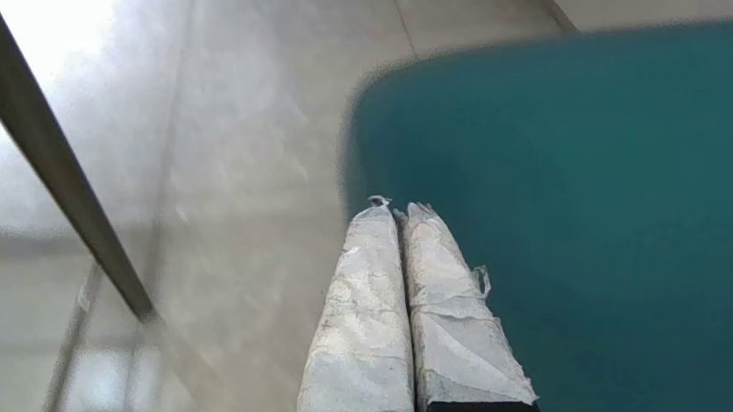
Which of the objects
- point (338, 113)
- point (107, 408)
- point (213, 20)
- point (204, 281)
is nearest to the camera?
point (107, 408)

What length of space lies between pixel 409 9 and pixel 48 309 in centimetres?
124.0

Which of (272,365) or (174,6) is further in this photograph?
(174,6)

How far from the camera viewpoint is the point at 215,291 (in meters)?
0.962

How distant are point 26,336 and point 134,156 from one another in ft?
1.540

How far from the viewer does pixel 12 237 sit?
1052 millimetres

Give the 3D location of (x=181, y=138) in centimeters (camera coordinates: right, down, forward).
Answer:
(-41.8, -15.2, 127.1)

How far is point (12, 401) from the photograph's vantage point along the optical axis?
2.655 feet

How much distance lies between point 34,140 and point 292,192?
0.561 metres

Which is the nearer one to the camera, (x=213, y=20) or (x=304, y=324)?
(x=304, y=324)

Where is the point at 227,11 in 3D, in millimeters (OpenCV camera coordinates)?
(-414, -571, 1698)

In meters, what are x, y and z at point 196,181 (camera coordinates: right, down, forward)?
(-0.355, -0.051, 1.168)

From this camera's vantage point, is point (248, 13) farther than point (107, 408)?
Yes

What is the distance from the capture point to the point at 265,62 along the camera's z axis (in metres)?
1.491

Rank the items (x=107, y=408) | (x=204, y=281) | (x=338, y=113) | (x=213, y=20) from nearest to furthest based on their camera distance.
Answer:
(x=107, y=408), (x=204, y=281), (x=338, y=113), (x=213, y=20)

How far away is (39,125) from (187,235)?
18.23 inches

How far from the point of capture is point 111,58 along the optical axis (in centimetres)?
153.2

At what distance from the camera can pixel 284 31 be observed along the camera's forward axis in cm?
160.5

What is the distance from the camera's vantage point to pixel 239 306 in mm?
940

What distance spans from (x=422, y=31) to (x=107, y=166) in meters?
0.891

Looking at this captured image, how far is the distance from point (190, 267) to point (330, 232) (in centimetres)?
26.2

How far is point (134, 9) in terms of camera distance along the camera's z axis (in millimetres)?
1722

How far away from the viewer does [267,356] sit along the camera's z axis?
0.870 metres
